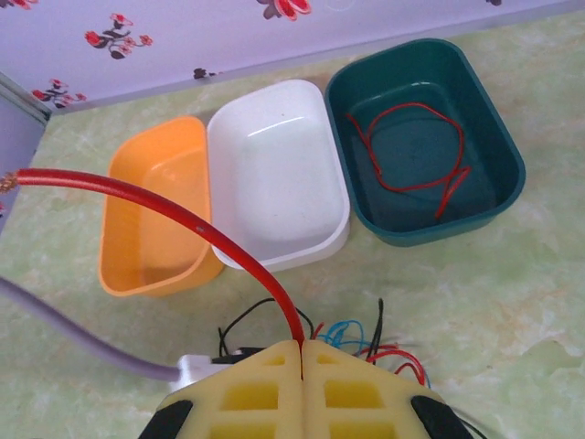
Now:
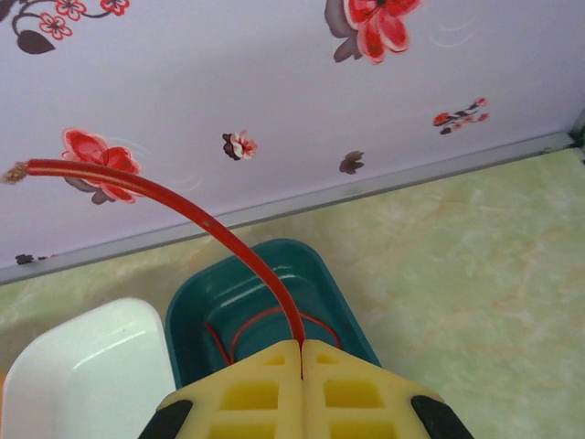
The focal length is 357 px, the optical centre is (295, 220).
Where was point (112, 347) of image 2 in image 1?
[273, 128]
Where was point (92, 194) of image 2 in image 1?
[265, 6]
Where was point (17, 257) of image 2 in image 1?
[195, 71]
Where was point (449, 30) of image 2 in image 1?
out of view
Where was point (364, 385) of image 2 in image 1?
on the gripper
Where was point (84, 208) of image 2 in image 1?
[255, 23]
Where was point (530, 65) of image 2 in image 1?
out of view
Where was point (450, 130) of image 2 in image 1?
out of view
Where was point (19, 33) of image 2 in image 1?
out of view
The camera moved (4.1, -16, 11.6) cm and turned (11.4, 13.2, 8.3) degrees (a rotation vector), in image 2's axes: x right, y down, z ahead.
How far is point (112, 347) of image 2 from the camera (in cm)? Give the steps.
Match in image 1: (273, 128)
Lens distortion: small
With the camera's turn undone = (273, 128) rotated by (-11.4, -13.2, -8.3) degrees = (181, 209)
Disparity in y = 209 − 347 = -138 px
Pixels from centre = 209 − 220 = -11 px
Depth = (focal length × move down − pixels from centre × move ahead) ÷ disparity = (357 × (-16) − (-11) × 11.6) ÷ (-138) = (-5712 − (-127.6)) ÷ (-138) = -5584.4 ÷ (-138) = 40.5 cm
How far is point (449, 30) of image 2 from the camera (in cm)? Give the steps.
Match in image 1: out of view, so can't triangulate
Estimated depth ≈ 33.2 cm
